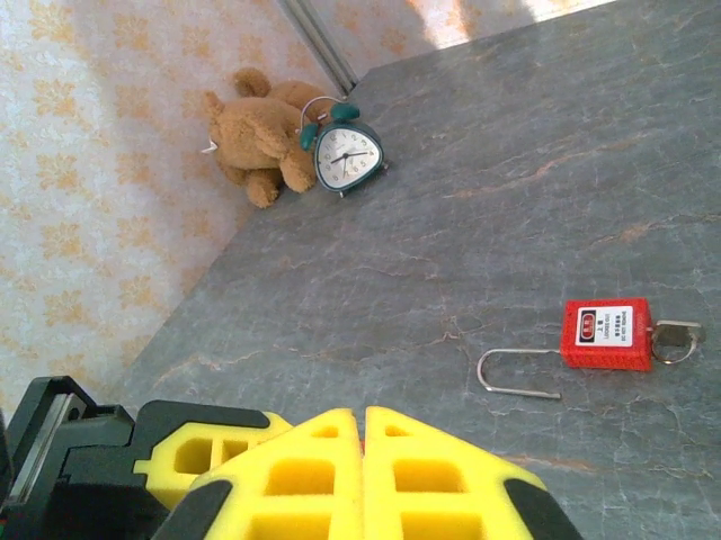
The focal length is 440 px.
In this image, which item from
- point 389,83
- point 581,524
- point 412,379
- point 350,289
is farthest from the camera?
point 389,83

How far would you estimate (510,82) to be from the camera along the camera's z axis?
52.0cm

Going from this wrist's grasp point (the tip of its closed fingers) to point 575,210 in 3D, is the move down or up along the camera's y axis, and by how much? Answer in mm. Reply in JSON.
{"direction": "up", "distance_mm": 80}

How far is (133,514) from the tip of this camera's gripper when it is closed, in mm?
82

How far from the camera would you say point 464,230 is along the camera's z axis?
1.333 ft

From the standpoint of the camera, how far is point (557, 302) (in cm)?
30.9

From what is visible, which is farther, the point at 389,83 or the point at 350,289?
the point at 389,83

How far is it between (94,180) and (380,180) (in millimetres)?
405

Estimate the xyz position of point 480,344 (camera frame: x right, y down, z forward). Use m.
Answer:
(0.084, 0.057, 0.322)

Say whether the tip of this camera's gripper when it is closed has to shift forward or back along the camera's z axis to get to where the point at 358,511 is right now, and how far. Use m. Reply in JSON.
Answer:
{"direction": "back", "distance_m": 0.037}

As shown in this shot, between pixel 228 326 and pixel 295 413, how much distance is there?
0.620 ft

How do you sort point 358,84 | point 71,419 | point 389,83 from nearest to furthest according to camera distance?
1. point 71,419
2. point 389,83
3. point 358,84

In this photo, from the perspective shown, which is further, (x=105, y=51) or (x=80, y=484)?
(x=105, y=51)

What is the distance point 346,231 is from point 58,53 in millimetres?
447

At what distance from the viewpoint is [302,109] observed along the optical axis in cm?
67.7

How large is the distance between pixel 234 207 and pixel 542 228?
0.55 meters

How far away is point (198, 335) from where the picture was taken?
55.1 centimetres

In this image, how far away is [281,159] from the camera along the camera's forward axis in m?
0.62

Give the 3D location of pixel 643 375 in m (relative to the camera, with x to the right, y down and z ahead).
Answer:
(0.159, 0.062, 0.250)

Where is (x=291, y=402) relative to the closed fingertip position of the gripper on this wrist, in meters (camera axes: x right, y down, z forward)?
(-0.066, 0.086, 0.298)

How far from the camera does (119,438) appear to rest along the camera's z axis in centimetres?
12.5

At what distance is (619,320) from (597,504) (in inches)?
3.97

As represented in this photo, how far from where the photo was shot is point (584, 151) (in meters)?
0.39

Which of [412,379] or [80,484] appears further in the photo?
[412,379]

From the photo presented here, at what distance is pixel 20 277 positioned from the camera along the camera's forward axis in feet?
1.88

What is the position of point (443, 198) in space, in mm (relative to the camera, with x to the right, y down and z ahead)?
(80, -70, 453)

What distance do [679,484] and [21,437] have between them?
0.891 feet
